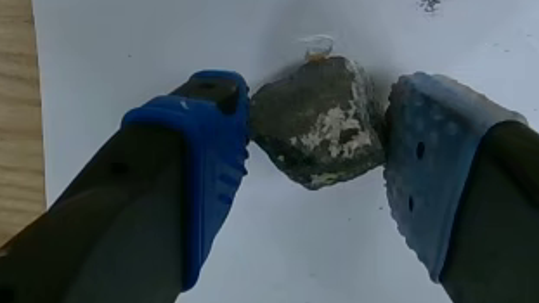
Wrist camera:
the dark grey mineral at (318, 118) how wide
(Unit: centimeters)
approximately 2.4 cm
